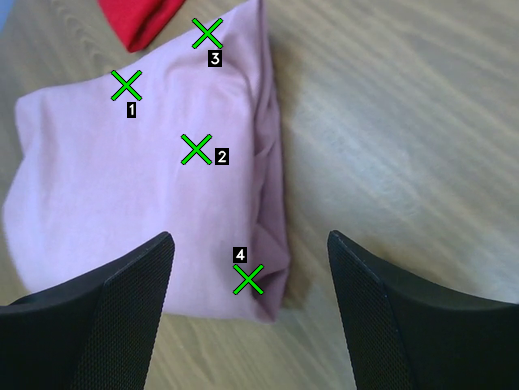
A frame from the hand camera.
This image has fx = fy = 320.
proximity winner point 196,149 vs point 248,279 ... point 248,279
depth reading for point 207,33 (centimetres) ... 20.1
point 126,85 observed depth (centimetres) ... 25.3
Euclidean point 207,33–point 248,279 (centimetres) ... 15.4
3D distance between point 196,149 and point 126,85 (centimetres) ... 10.7
